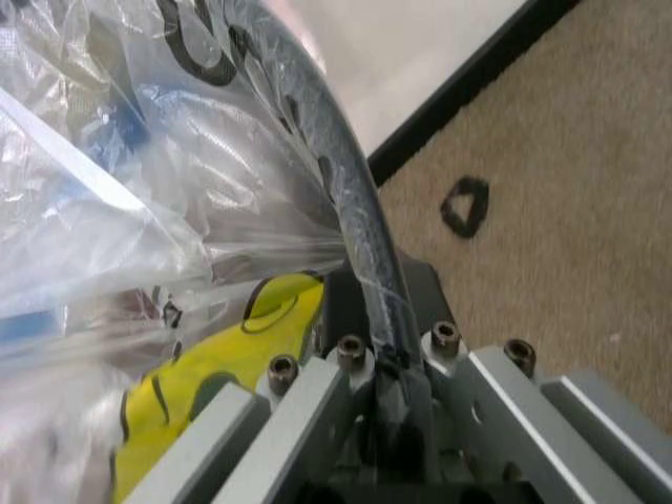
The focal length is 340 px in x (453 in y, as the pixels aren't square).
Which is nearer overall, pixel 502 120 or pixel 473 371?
pixel 473 371

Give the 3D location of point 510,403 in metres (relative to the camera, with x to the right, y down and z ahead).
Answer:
(0.037, 0.023, 0.070)

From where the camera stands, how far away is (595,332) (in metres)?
0.337

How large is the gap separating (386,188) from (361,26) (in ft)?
0.627

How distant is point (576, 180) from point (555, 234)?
5.3 centimetres

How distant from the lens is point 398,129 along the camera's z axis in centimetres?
48.1

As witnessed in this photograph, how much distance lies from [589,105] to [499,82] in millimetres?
111

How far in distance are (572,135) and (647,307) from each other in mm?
162

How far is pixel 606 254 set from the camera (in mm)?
350

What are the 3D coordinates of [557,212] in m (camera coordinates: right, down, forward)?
(0.255, -0.036, 0.385)

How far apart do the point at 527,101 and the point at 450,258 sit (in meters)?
0.182

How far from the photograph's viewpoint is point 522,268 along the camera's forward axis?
0.390 meters

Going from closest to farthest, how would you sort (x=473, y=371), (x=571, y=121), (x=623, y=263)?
(x=473, y=371) < (x=623, y=263) < (x=571, y=121)

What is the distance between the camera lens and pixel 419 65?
432 mm

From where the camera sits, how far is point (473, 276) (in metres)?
0.419

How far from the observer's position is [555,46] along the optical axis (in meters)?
0.434

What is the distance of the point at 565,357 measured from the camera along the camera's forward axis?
0.346 meters

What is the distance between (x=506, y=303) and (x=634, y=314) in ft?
0.367

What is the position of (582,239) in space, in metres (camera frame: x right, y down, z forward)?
(0.269, -0.012, 0.365)

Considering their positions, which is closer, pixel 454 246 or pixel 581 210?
pixel 581 210

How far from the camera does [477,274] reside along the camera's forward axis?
416 mm

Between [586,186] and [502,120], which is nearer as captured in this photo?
[586,186]

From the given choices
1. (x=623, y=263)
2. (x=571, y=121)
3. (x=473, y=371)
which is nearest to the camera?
(x=473, y=371)
